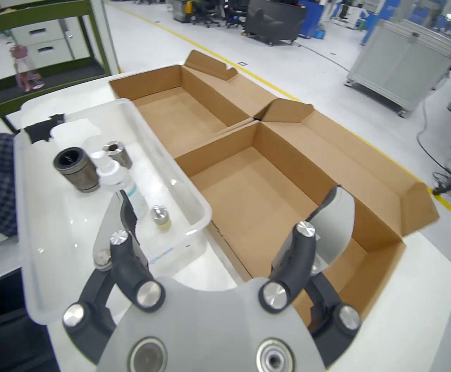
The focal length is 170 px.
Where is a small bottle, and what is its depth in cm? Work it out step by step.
Pixel: (115, 178)
Edge pixels: (112, 191), (128, 172)
Size in the image = sqrt((128 - 112)**2 + (191 - 172)**2) = 25 px
Real size ~ 3.2 cm
Distance from the camera = focal length * real size / size in the image = 170 * 3.2 / 25 = 21.8 cm
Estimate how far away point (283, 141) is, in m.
0.336
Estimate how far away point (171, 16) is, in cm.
390.8
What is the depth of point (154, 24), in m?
3.309
